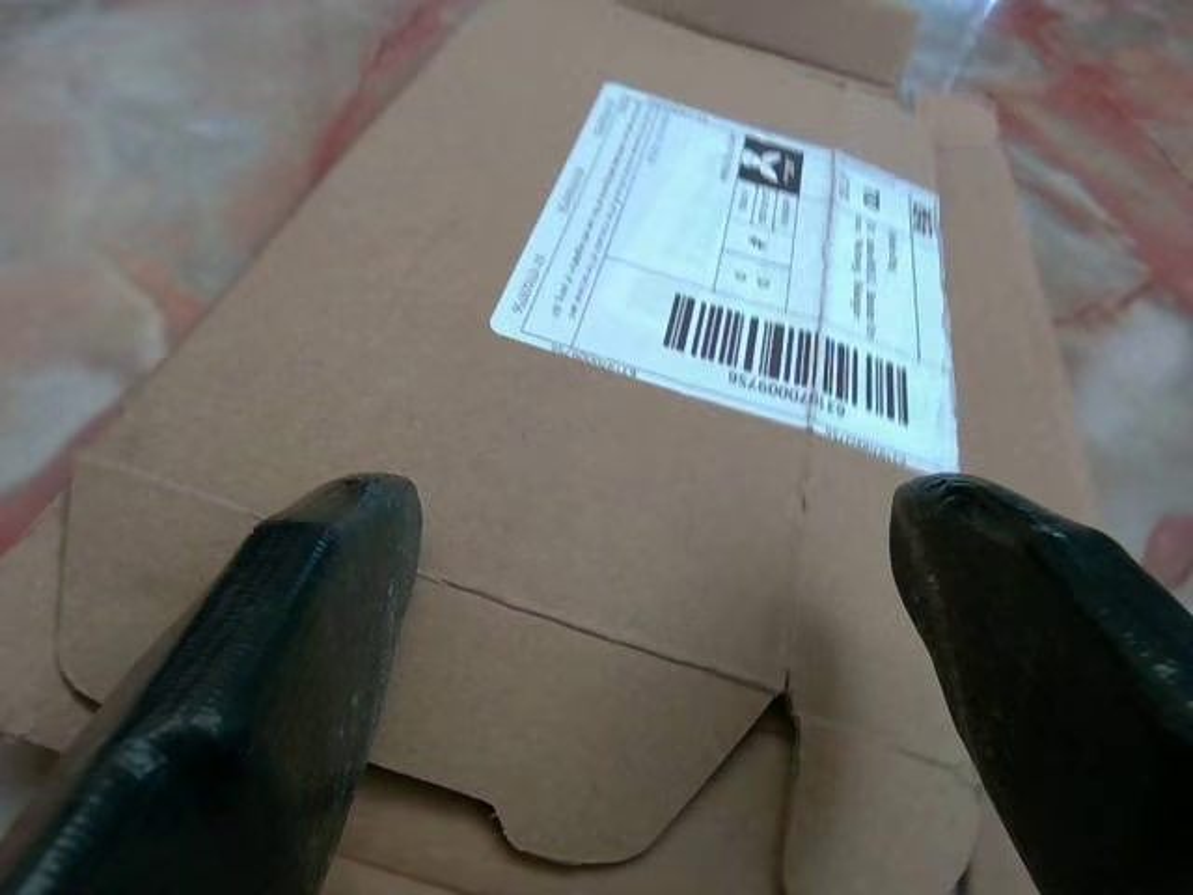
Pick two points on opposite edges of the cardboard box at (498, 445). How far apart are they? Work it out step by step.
True span ≈ 17.8 cm
Edge pixels: (98, 444), (1076, 448)
Span in pixels = √((1076 - 98)² + (448 - 444)²) = 978 px
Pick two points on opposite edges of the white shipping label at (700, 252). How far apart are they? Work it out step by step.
True span ≈ 9.3 cm
Edge pixels: (548, 204), (947, 332)
Span in pixels = √((947 - 548)² + (332 - 204)²) = 419 px
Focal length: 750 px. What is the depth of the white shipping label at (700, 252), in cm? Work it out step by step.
Distance = focal length · true span / span in pixels = 750 · 9.3 / 419 = 16.6 cm
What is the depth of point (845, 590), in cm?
11.6
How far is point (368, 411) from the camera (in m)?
0.126
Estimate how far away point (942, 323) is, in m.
0.166
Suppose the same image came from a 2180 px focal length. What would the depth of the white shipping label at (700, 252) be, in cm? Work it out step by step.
Distance = focal length · true span / span in pixels = 2180 · 9.3 / 419 = 48.4 cm
